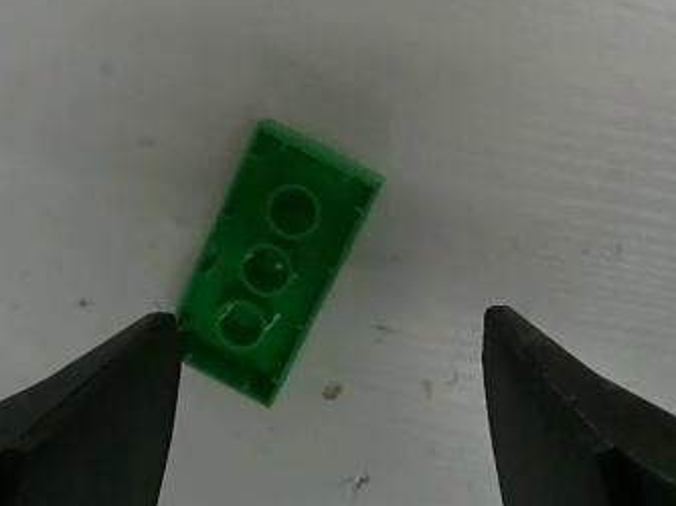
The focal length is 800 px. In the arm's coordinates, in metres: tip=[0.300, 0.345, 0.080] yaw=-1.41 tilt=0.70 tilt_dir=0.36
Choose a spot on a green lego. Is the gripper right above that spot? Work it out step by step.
Green lego: pixel (298, 205)
Where the gripper would land: (371, 264)
Error right in the picture ~ -0.016 m
Error up in the picture ~ 0.016 m
Picture right, in the arm's axes = (cos(yaw), sin(yaw)) = (cos(-1.41), sin(-1.41)) = (0.160, -0.987)
Picture up, in the arm's axes = (-sin(yaw), cos(yaw)) = (0.987, 0.160)
Move = error right * picture right + error up * picture up = -0.016 * (0.160, -0.987) + 0.016 * (0.987, 0.160) = (0.013, 0.018) m
New position = tip + move = (0.300, 0.345) + (0.013, 0.018) = (0.313, 0.363) m
Length of the move = sqrt(0.013**2 + 0.018**2) = 0.022 m
Lined up (within 0.02 m)? 0.022 >= 0.02, so no
